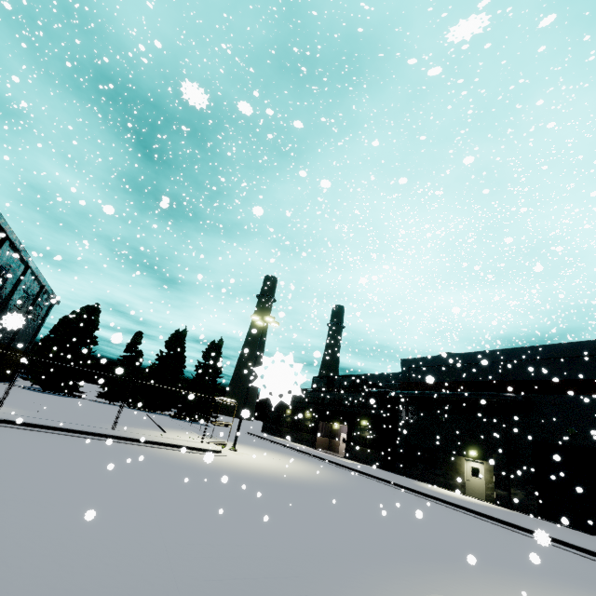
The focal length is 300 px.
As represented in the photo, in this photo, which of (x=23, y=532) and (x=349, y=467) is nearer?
(x=23, y=532)

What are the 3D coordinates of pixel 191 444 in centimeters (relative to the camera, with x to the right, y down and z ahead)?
(-662, 911, 1850)

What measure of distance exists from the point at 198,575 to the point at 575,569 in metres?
12.8

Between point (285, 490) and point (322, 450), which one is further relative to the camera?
point (322, 450)

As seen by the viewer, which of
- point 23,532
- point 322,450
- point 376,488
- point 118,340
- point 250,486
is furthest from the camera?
point 322,450

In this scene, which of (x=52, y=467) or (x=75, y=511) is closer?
(x=75, y=511)

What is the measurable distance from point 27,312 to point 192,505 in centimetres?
5681

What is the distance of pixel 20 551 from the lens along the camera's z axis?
15.4 ft

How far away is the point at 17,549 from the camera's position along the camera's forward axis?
472cm

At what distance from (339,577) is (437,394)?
2319 centimetres

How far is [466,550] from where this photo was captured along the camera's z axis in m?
9.52

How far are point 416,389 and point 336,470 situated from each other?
39.0ft

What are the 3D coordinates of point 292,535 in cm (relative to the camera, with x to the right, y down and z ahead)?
(-13, 616, 772)

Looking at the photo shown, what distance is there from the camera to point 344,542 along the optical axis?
800 centimetres

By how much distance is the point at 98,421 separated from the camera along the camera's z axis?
21.7 metres

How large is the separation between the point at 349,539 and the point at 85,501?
22.7 ft

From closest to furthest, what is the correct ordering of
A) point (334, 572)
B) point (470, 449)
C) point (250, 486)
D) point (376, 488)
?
1. point (334, 572)
2. point (250, 486)
3. point (376, 488)
4. point (470, 449)

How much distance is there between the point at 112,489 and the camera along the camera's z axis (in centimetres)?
840

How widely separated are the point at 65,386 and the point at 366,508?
1952 inches

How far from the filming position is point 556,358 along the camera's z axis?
20.7 metres

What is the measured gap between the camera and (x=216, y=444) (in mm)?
21547

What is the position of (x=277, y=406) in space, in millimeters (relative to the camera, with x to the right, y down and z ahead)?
(-3676, 19034, 52281)

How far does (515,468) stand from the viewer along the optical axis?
20.6m
